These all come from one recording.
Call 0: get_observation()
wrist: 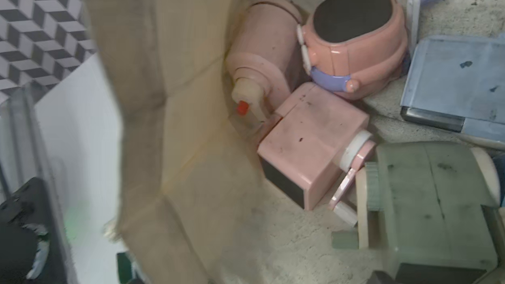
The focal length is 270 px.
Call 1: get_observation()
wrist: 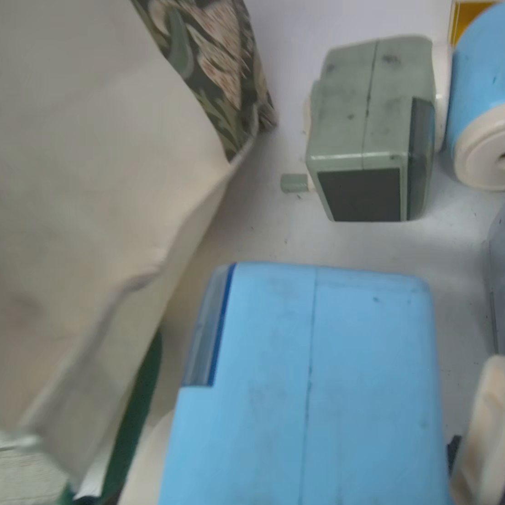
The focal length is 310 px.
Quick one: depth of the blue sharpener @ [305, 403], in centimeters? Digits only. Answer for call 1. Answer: 6.3
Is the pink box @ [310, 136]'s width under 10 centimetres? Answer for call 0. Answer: yes
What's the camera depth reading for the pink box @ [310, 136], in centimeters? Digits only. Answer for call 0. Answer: 18.3
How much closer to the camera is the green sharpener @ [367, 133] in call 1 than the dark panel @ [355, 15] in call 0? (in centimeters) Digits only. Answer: 4.1
